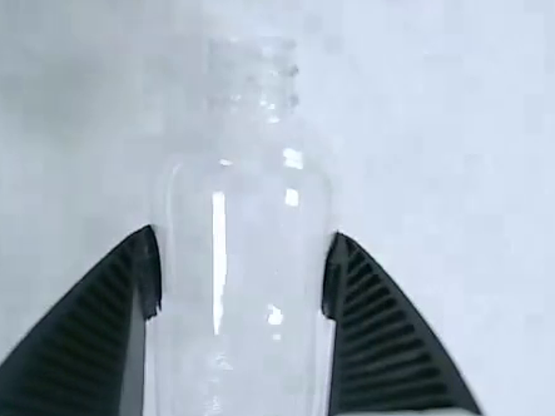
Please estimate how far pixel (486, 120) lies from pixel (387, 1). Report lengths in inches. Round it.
From pixel (486, 120) to pixel (387, 1) it is 2in.
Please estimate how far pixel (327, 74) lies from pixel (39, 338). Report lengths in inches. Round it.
From pixel (327, 74) to pixel (39, 338) it is 5in.
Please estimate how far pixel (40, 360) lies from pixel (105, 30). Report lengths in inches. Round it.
From pixel (40, 360) to pixel (105, 30) it is 4in.
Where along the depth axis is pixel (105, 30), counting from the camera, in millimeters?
The camera sees pixel (105, 30) at a depth of 153mm.
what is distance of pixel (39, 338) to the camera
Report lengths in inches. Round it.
The camera is separated from pixel (39, 338) by 4in.
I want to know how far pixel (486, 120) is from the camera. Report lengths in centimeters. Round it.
The camera is separated from pixel (486, 120) by 20cm.
